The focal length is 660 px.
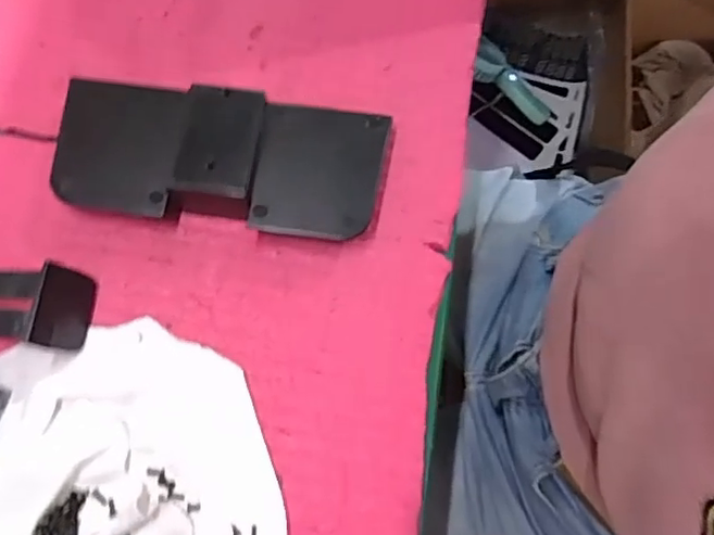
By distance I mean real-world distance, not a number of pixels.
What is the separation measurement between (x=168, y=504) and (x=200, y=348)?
7.2 cm

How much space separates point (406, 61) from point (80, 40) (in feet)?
0.599

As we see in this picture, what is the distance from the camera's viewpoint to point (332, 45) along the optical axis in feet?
1.198

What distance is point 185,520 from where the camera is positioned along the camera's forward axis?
300 mm

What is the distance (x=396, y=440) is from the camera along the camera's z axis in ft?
1.045

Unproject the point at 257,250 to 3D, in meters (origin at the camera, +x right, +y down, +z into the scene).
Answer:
(-0.051, -0.009, 0.335)

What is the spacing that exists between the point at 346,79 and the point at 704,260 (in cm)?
20.0

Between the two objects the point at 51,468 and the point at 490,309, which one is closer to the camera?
the point at 51,468

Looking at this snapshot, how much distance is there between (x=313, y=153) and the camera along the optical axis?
1.073 ft

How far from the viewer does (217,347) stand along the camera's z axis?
321 millimetres

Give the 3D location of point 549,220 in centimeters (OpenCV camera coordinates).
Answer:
(14.7, -3.6, 50.6)

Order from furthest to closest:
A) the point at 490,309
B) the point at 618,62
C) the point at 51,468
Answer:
the point at 618,62 → the point at 490,309 → the point at 51,468

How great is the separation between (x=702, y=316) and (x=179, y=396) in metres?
0.232

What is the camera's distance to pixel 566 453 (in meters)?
0.428

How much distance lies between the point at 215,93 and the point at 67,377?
0.155 metres

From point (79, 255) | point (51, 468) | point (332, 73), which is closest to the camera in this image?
point (51, 468)

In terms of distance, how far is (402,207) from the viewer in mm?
342

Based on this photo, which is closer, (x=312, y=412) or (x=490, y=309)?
(x=312, y=412)

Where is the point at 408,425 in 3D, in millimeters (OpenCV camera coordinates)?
(25, 76, 320)

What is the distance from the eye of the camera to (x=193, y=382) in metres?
0.315

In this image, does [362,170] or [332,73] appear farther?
[332,73]

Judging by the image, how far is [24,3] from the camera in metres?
0.359

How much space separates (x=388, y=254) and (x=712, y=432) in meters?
0.159
